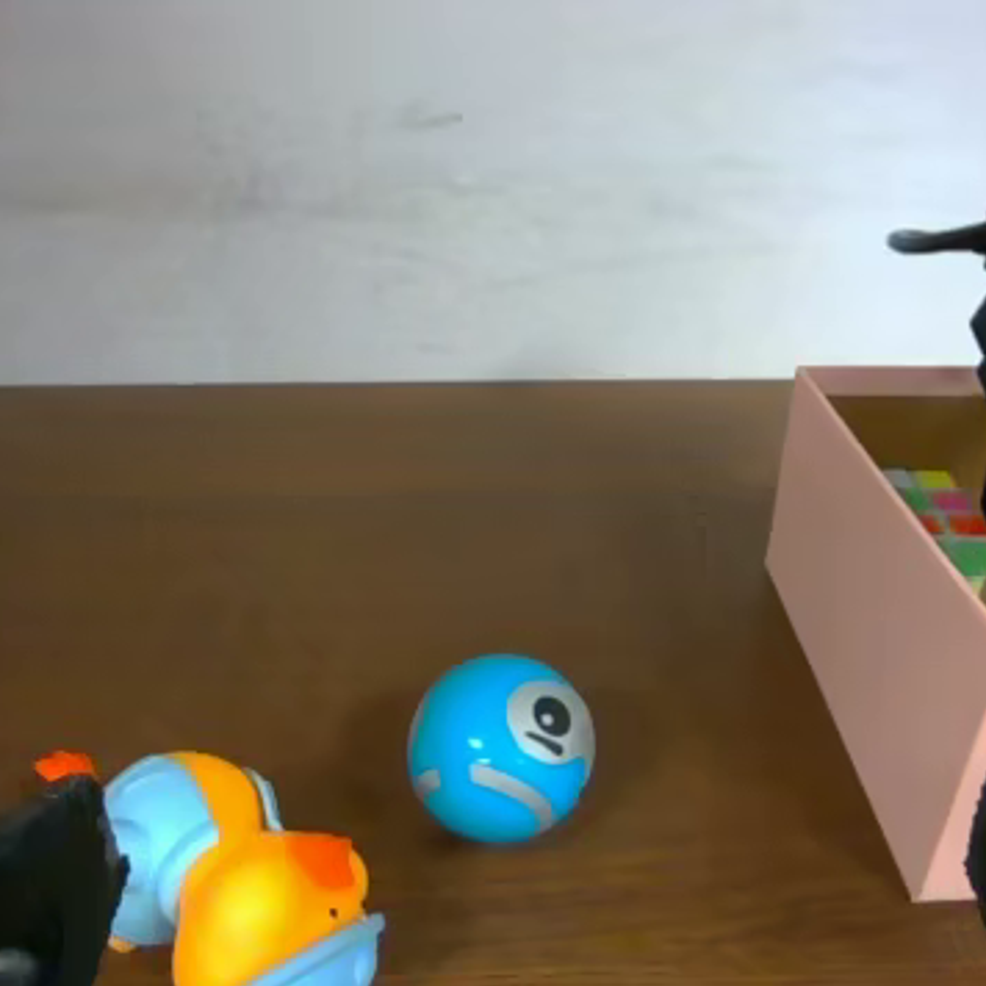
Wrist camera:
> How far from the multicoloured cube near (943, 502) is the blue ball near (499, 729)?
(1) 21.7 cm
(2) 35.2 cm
(1) 21.7 cm
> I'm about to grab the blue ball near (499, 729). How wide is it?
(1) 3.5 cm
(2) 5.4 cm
(2) 5.4 cm
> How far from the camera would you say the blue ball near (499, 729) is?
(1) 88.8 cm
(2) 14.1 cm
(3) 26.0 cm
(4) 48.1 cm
(3) 26.0 cm
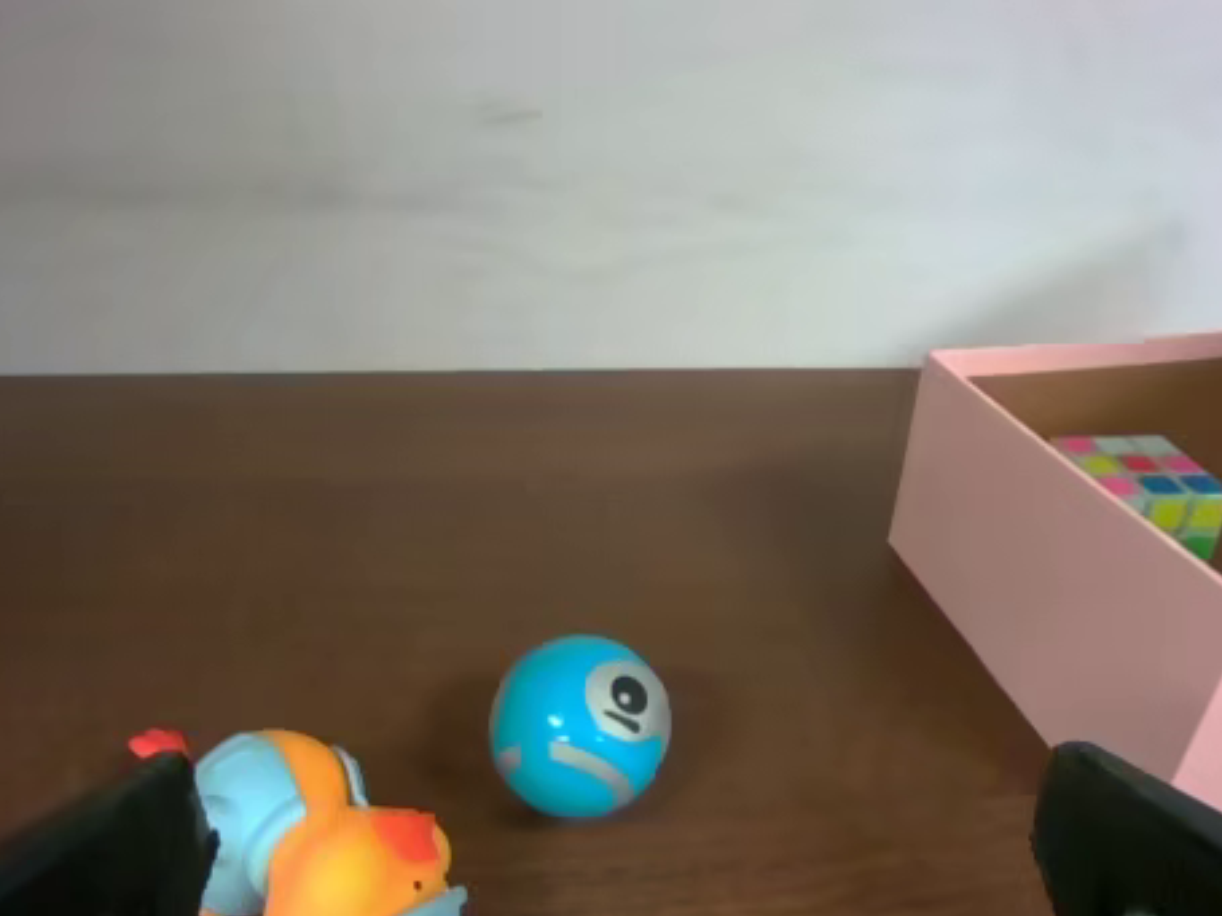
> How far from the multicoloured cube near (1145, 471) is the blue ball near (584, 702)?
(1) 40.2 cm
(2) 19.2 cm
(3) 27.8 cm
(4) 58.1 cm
(3) 27.8 cm
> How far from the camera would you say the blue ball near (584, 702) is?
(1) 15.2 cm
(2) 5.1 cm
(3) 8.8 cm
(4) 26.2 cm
(4) 26.2 cm
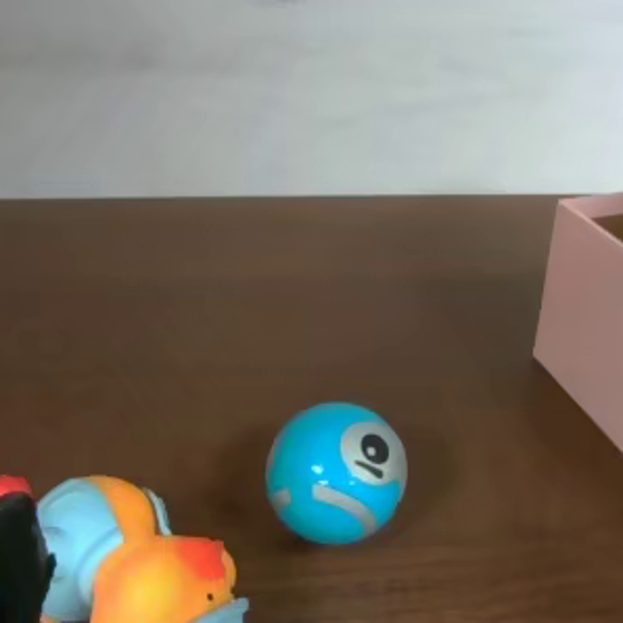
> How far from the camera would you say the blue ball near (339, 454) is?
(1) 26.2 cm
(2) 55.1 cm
(1) 26.2 cm
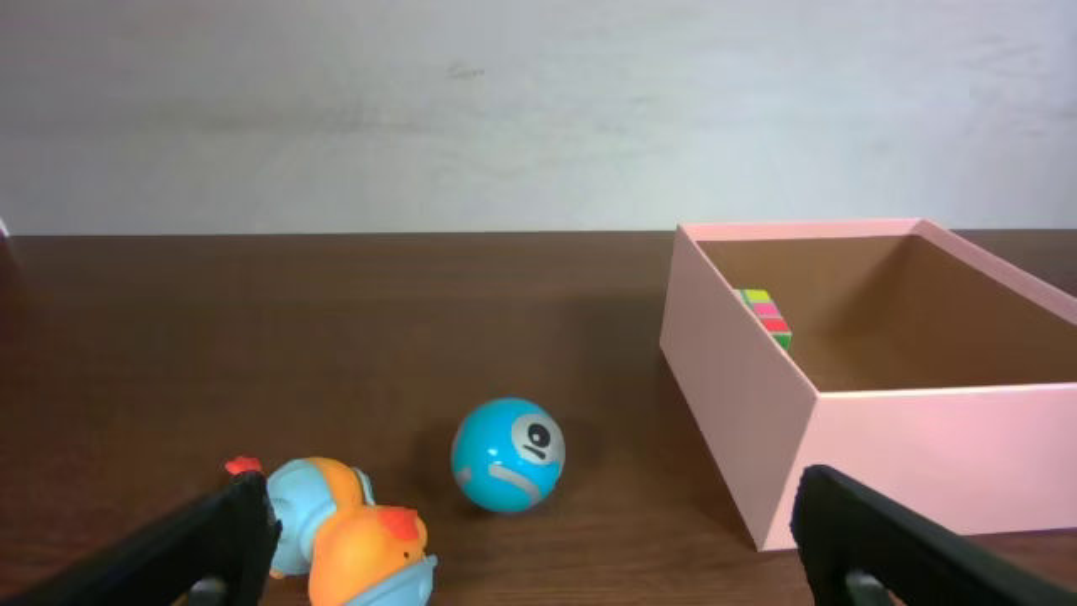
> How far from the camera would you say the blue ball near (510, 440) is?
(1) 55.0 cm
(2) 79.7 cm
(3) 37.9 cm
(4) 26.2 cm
(4) 26.2 cm
